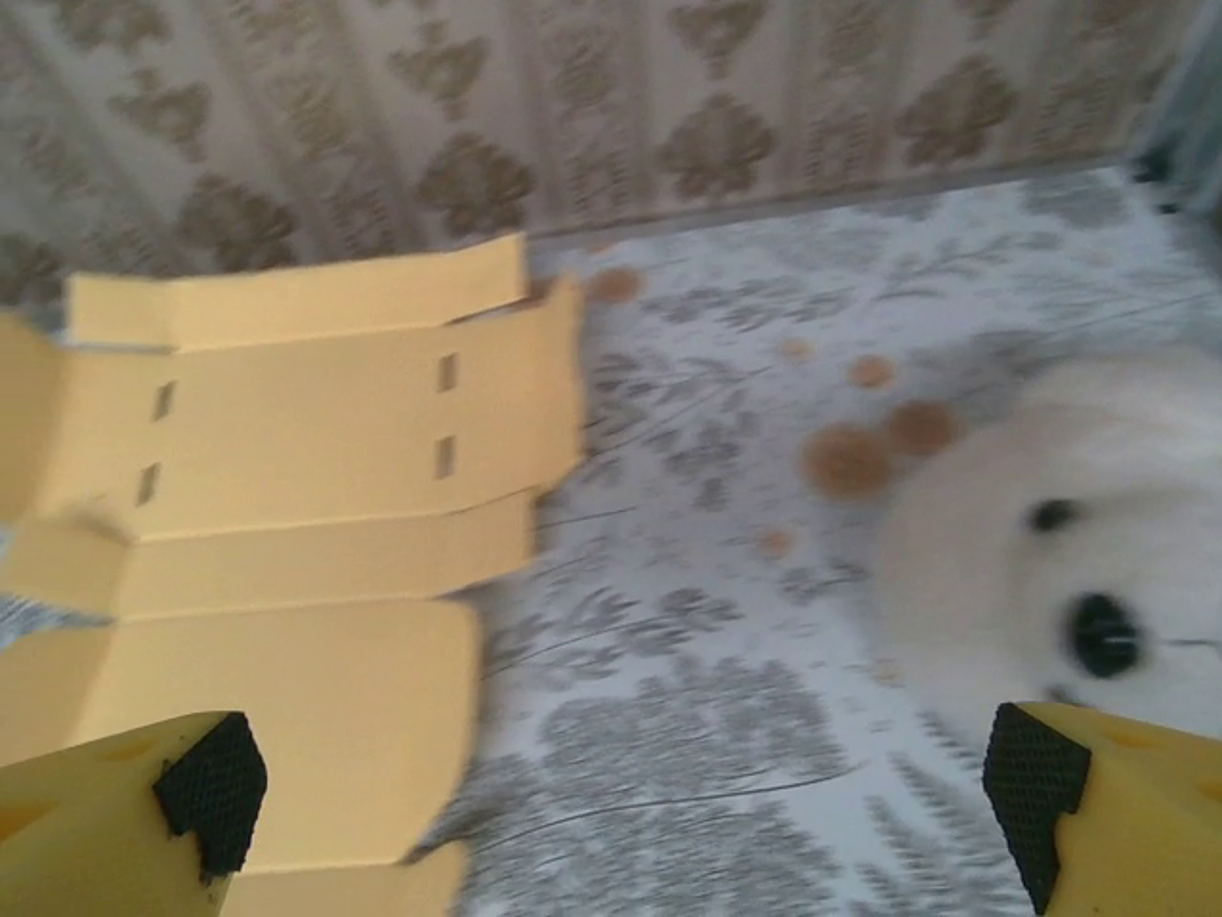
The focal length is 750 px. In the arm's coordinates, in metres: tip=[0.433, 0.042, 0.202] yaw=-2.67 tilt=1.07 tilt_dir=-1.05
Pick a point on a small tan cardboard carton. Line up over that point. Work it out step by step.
Small tan cardboard carton: at (260, 463)
Where the gripper would land: (679, 899)
Gap right in the picture ≈ -0.187 m
Gap up in the picture ≈ 0.182 m
Picture right, in the arm's axes = (cos(yaw), sin(yaw)) = (cos(-2.67), sin(-2.67)) = (-0.891, -0.454)
Picture up, in the arm's axes = (-sin(yaw), cos(yaw)) = (0.454, -0.891)
Move = gap right × picture right + gap up × picture up = -0.187 × (-0.891, -0.454) + 0.182 × (0.454, -0.891) = (0.249, -0.077) m
New position = tip + move = (0.433, 0.042) + (0.249, -0.077) = (0.682, -0.035) m
Distance to move = √(0.249² + (-0.077)²) = 0.261 m
Already lined up (within 0.02 m)? 0.261 ≥ 0.02, so no
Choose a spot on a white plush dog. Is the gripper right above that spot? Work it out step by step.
White plush dog: at (1051, 558)
Where the gripper would land: (679, 899)
Gap right in the picture ≈ 0.109 m
Gap up in the picture ≈ 0.069 m
Picture right, in the arm's axes = (cos(yaw), sin(yaw)) = (cos(-2.67), sin(-2.67)) = (-0.891, -0.454)
Picture up, in the arm's axes = (-sin(yaw), cos(yaw)) = (0.454, -0.891)
Move = gap right × picture right + gap up × picture up = 0.109 × (-0.891, -0.454) + 0.069 × (0.454, -0.891) = (-0.066, -0.111) m
New position = tip + move = (0.433, 0.042) + (-0.066, -0.111) = (0.367, -0.069) m
Distance to move = √((-0.066)² + (-0.111)²) = 0.129 m
Lined up (within 0.02 m)? 0.129 ≥ 0.02, so no
